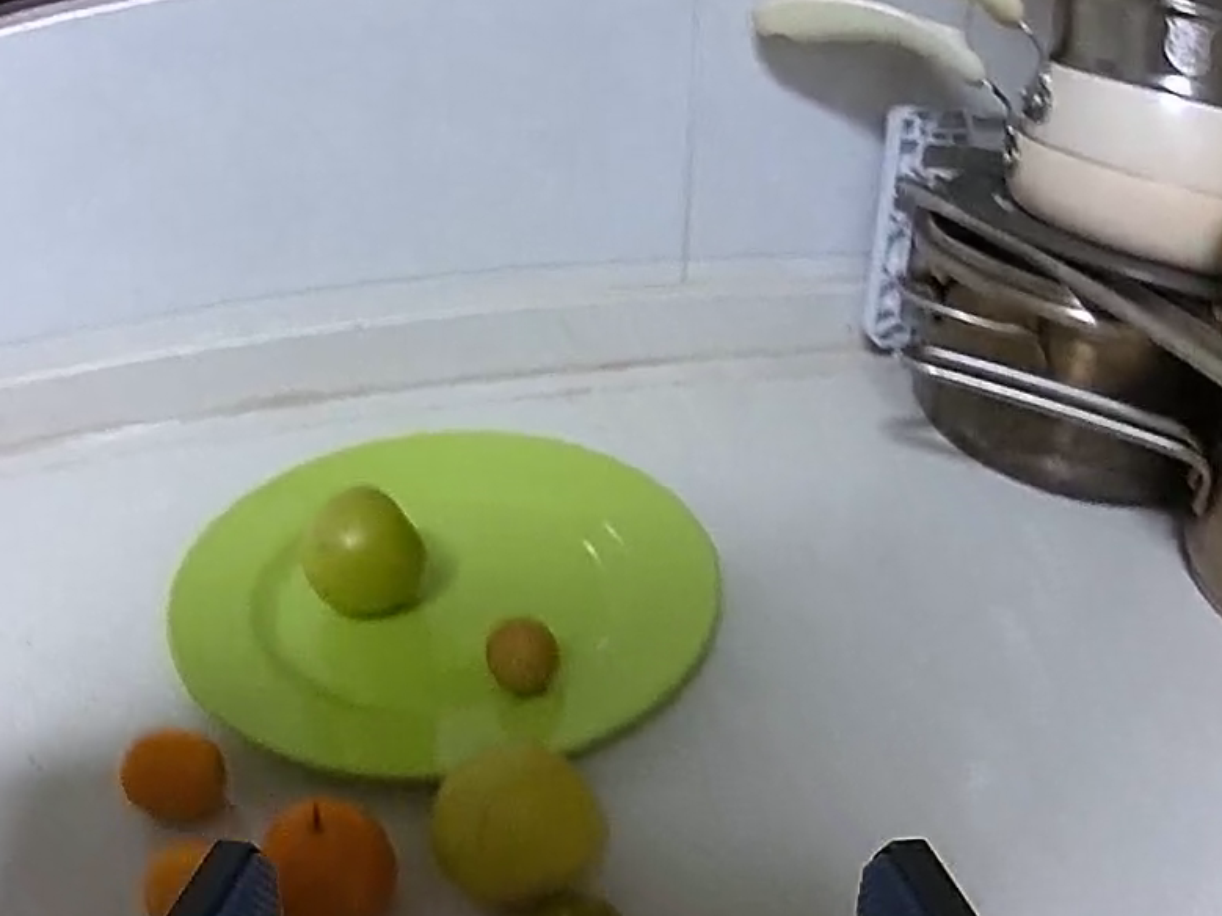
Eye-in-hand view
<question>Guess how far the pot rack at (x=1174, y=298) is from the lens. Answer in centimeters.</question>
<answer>about 36.6 cm</answer>
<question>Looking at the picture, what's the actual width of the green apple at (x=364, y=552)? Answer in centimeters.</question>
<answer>about 4.7 cm</answer>
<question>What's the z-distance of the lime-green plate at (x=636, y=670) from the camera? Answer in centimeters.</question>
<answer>about 34.2 cm</answer>
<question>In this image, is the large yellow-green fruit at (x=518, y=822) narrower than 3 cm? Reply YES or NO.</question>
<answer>NO</answer>
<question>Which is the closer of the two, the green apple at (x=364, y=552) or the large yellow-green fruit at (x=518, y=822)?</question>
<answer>the large yellow-green fruit</answer>
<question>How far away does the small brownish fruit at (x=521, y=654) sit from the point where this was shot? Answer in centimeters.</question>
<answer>about 33.5 cm</answer>
